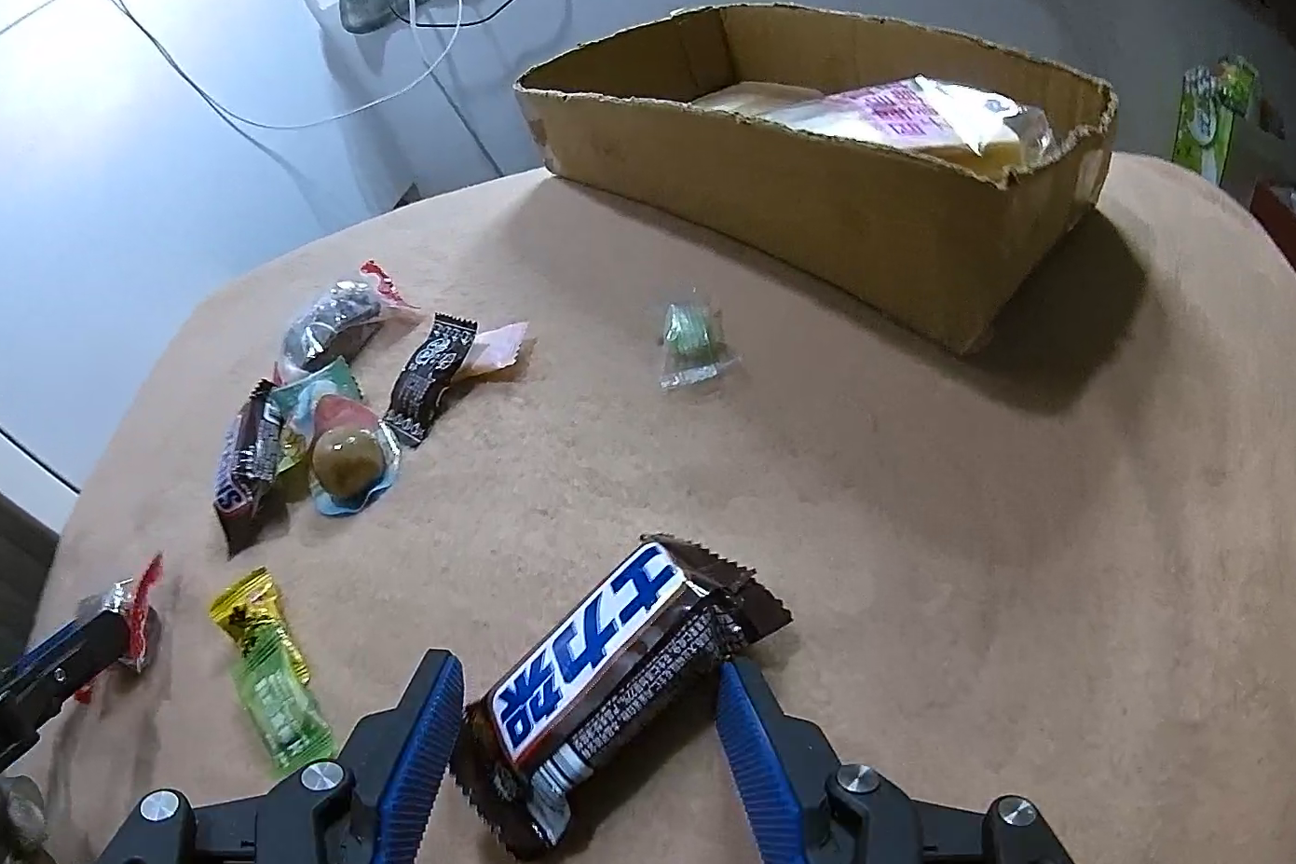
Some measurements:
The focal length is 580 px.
Estimate the distance between the camera and the cardboard box. Report lengths in cm. 12.9 centimeters
dist the tan-covered table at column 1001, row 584 to the small green candy at column 693, row 342? Report lengths in cm. 11.6 centimeters
Not the length, the width: how wide is the small green candy? Report lengths in cm. 2.2 centimeters
If I'm looking through this camera, how far away is the tan-covered table? Report lengths in cm. 11.2 centimeters
Find the real distance, not the image one, between the cardboard box at column 842, row 184 and the brown chocolate bar at column 619, row 678. Report lengths in cm. 14.2 centimeters
